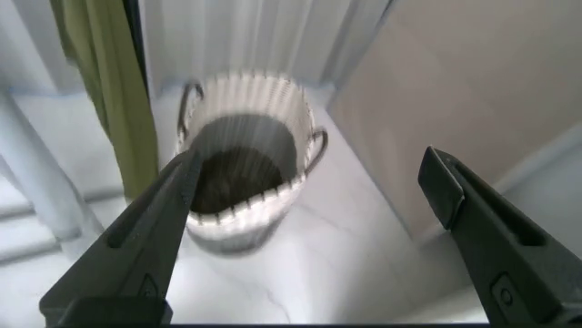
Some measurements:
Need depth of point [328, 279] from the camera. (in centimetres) Depth: 104.0 centimetres.
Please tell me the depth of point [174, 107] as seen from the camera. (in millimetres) 1313 millimetres from the camera.
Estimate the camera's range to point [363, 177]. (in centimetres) 139.4 centimetres or so.
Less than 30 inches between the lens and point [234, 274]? no
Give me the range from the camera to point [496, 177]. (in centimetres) 93.2 centimetres.
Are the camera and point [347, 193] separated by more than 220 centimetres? no
